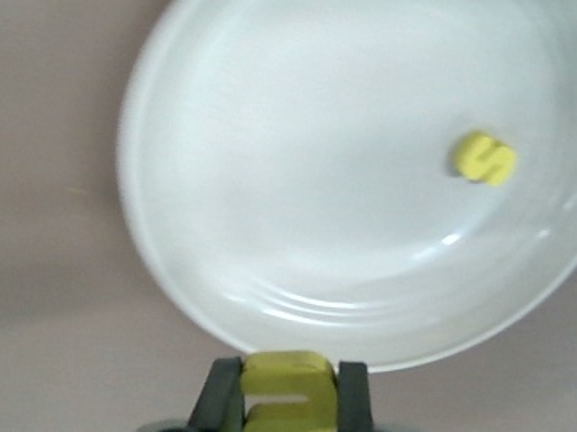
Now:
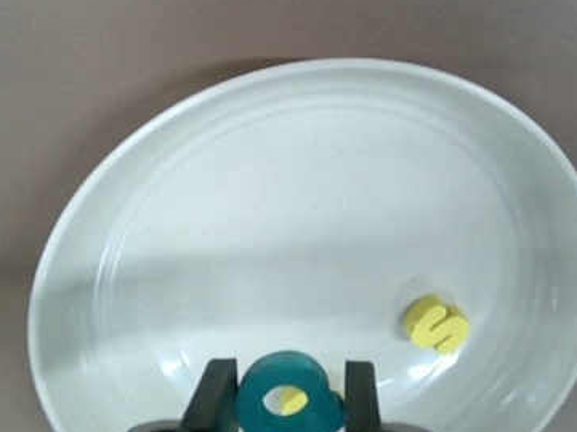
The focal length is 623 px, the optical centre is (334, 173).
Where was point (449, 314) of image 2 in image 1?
[496, 145]
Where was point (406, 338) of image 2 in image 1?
[458, 174]
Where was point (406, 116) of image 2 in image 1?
out of view
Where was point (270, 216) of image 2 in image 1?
[313, 69]
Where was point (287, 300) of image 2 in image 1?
[341, 151]
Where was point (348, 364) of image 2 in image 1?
on the gripper
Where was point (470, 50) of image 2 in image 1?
out of view
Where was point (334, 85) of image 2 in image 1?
out of view
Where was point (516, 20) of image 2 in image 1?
out of view
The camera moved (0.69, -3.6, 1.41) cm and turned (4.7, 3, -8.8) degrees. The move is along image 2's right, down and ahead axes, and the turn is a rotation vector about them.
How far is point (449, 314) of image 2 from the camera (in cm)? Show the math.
Same point in image 1: (496, 145)
Lens distortion: small
Corrected for the turn = (496, 145) rotated by (-4.7, -3, 8.8) degrees = (460, 218)
Shift in y = 218 - 314 = -96 px
Pixels from centre = 218 - 173 = 45 px
Depth = (focal length × move down - pixels from centre × move ahead) / shift = (623 × (-3.6) - 45 × 1.41) / (-96) = (-2242.8 - 63.45) / (-96) = -2306.25 / (-96) = 24.0 cm
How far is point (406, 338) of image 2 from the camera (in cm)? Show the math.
Same point in image 1: (458, 174)
Lens distortion: small
Corrected for the turn = (458, 174) rotated by (-4.7, -3, 8.8) degrees = (420, 241)
Shift in y = 241 - 338 = -97 px
Pixels from centre = 241 - 173 = 68 px
Depth = (focal length × move down - pixels from centre × move ahead) / shift = (623 × (-3.6) - 68 × 1.41) / (-97) = (-2242.8 - 95.88) / (-97) = -2338.68 / (-97) = 24.1 cm
